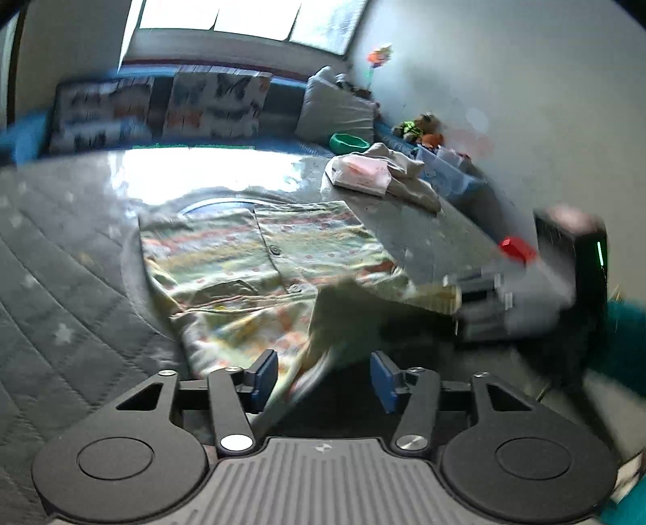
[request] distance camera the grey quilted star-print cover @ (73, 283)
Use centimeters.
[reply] Approximately 23.6 centimeters
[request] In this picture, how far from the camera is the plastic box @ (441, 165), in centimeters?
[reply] Approximately 162.1 centimeters
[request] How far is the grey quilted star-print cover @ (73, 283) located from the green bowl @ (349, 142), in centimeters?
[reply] Approximately 193.9 centimeters
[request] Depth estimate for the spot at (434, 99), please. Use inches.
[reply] Approximately 71.8 inches
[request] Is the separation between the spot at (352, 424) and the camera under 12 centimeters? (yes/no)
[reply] No
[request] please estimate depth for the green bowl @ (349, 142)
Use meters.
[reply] Approximately 1.868 meters
